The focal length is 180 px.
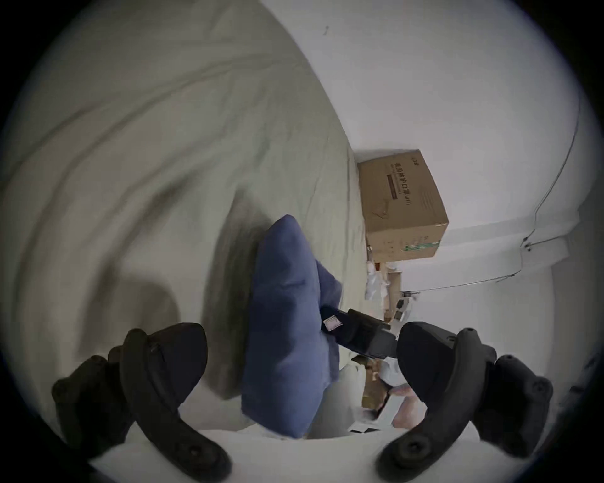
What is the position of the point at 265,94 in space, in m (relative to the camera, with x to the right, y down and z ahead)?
(-0.062, -0.248, 0.230)

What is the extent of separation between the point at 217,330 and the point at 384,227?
3.194 ft

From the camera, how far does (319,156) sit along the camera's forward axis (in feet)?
1.323

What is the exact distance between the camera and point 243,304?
14.6 cm

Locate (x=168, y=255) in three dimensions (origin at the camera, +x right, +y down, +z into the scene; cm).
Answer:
(-8.7, 0.9, 9.5)

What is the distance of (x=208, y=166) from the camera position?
131 millimetres

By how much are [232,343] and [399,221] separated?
3.255 feet

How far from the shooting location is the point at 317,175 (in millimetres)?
366

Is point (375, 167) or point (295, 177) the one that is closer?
point (295, 177)

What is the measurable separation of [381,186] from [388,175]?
0.101 meters

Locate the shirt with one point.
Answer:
(286, 326)

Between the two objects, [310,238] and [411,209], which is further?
[411,209]

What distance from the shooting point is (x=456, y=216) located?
1549mm

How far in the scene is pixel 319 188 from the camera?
364 mm

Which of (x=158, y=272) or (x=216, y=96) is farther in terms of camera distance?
(x=216, y=96)

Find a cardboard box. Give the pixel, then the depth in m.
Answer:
(401, 210), 0.911 m

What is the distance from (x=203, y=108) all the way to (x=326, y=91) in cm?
95.1

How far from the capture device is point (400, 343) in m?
0.078

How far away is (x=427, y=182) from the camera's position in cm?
88.3
